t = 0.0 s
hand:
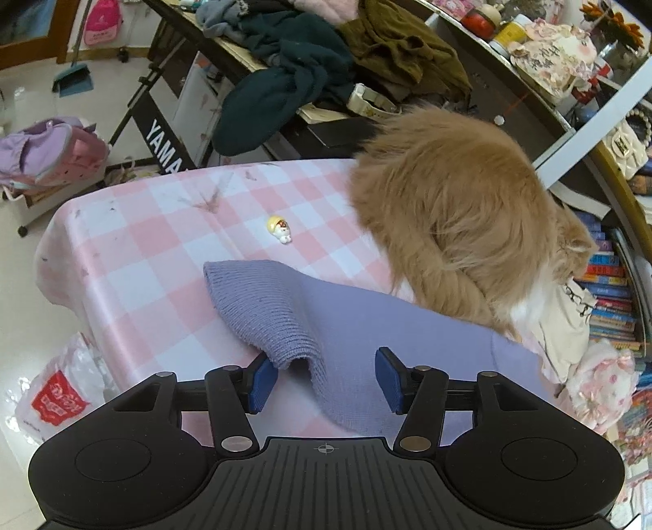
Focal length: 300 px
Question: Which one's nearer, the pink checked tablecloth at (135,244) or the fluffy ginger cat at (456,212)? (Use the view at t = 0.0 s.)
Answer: The pink checked tablecloth

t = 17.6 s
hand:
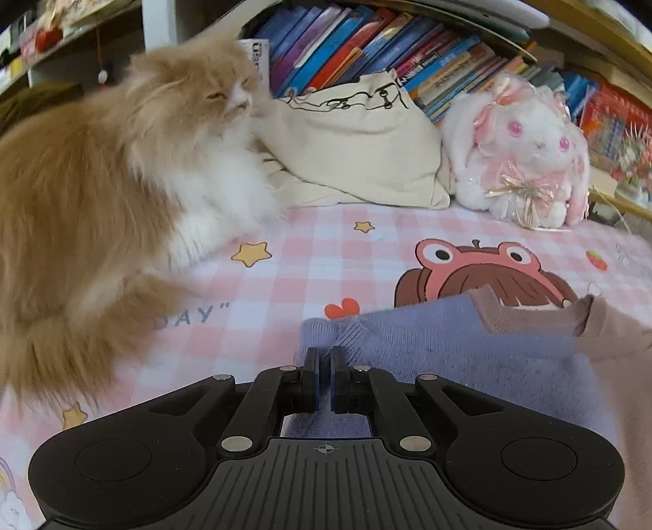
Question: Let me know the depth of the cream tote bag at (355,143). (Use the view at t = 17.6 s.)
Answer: 32.6 cm

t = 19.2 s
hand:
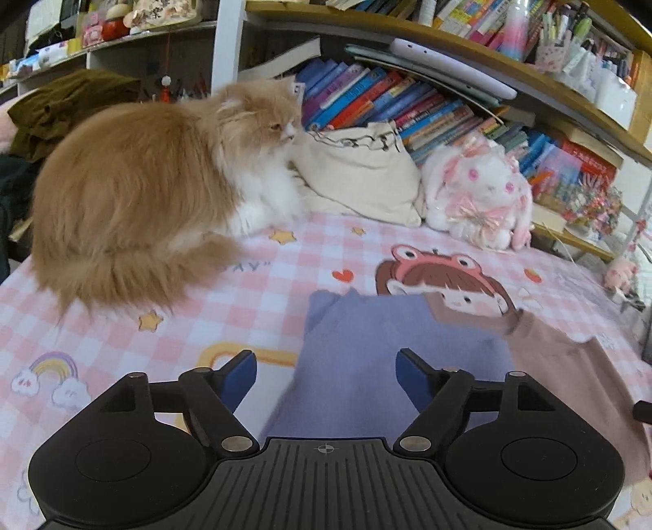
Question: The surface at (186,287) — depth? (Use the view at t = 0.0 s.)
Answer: 15.8 cm

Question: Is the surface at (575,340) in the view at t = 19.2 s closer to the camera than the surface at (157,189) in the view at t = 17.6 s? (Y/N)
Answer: N

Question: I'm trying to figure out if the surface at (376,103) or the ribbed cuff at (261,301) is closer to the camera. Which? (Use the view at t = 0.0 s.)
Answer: The ribbed cuff at (261,301)

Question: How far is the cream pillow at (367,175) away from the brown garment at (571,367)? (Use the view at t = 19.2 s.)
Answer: 40.6 cm

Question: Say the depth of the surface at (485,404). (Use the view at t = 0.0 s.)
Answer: 7.1 cm

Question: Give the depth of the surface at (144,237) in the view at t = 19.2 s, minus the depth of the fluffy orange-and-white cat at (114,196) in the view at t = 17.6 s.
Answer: 8.7 cm

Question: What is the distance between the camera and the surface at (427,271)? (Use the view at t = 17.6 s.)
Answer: 25.5 cm

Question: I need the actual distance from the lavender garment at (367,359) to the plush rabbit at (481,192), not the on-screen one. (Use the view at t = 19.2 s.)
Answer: 33.6 cm

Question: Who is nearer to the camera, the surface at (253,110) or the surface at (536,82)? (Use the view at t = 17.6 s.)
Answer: The surface at (253,110)

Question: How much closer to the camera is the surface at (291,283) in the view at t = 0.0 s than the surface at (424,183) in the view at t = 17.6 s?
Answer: 14.8 cm

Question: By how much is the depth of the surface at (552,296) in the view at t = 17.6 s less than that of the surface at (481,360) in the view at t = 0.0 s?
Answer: 3.8 cm

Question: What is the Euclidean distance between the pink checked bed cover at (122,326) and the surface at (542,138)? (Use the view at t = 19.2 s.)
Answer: 76.8 cm

